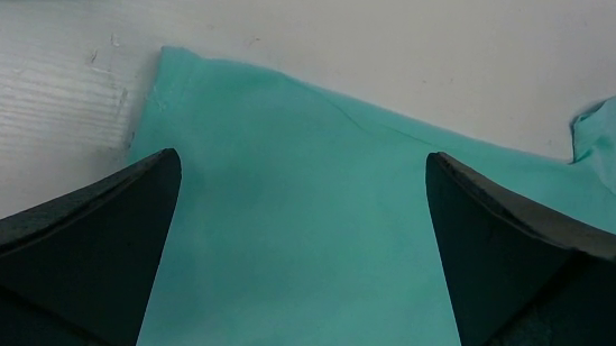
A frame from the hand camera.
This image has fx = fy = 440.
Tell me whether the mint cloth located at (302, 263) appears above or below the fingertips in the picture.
below
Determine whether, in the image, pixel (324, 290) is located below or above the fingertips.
below
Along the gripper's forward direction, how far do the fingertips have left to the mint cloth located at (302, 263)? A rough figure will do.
1 cm
